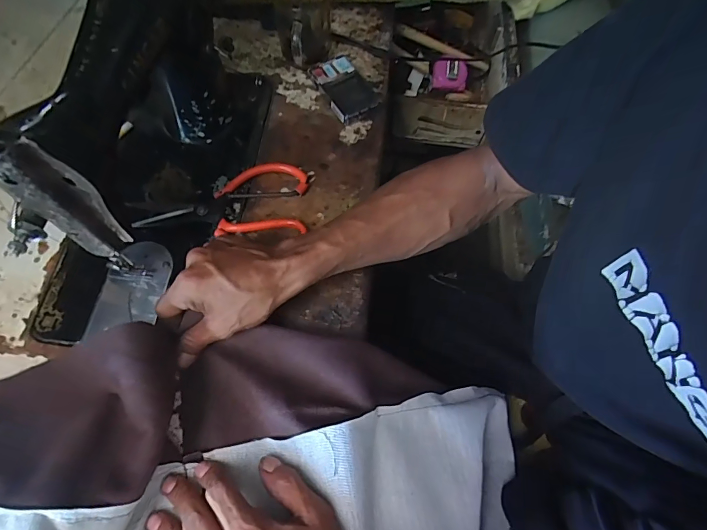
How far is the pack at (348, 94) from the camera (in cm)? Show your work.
Edge pixels: (327, 61), (362, 114)
Actual size across the line of sight ~ 8.4 cm
Size in pixels = sqrt((362 - 327)**2 + (114 - 61)**2) = 64 px
Focal length ~ 400 px
Depth = focal length * actual size / size in pixels = 400 * 8.4 / 64 = 52.5 cm
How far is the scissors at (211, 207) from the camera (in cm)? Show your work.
Edge pixels: (132, 227), (301, 222)
Actual size across the line of sight ~ 19.2 cm
Size in pixels = sqrt((301 - 132)**2 + (227 - 222)**2) = 169 px
Depth = focal length * actual size / size in pixels = 400 * 19.2 / 169 = 45.4 cm
